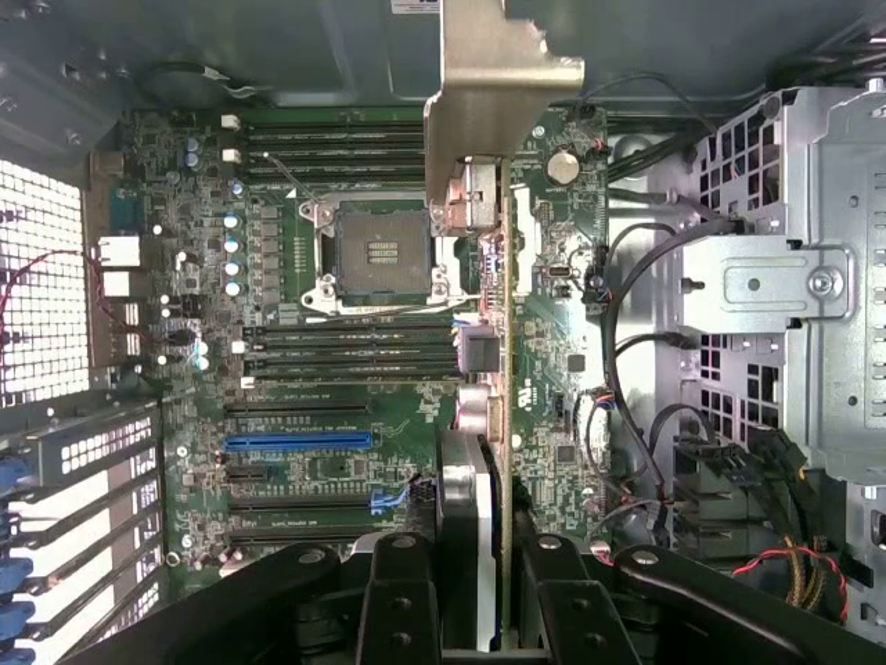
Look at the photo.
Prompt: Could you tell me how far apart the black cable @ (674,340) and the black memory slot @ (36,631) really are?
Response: 37.5 centimeters

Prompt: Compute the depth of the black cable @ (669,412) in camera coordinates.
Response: 33.1 centimeters

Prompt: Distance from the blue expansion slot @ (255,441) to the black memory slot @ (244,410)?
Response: 2.0 centimeters

